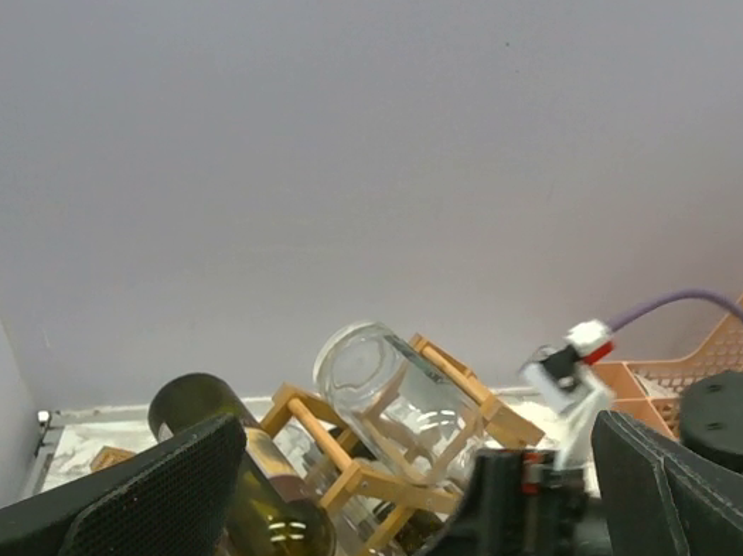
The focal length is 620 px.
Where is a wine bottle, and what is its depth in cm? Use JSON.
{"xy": [276, 522], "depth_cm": 41.5}
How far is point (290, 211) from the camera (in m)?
0.719
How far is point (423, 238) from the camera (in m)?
0.778
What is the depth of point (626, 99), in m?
0.721
